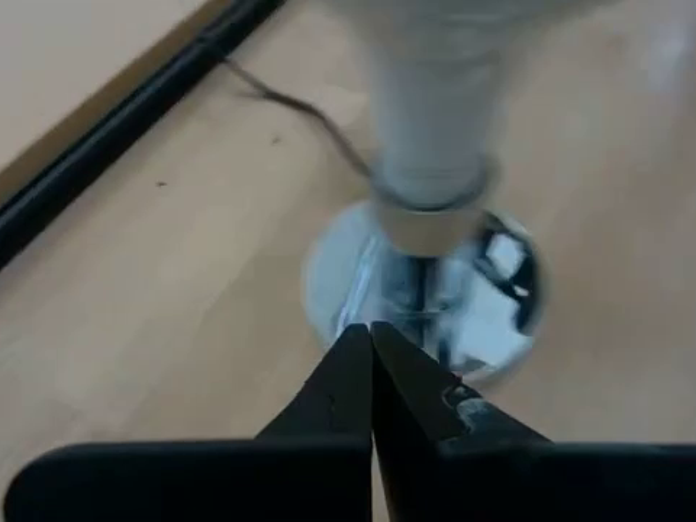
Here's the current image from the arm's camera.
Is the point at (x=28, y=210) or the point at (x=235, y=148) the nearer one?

The point at (x=28, y=210)

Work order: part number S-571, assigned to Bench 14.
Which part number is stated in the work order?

S-571

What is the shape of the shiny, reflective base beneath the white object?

Round, like a disc

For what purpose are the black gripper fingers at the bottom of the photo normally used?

They are normally used for grasping and holding objects.

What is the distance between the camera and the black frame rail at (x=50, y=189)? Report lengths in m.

0.256 m

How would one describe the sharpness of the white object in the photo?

Blurred and lacking sharp detail

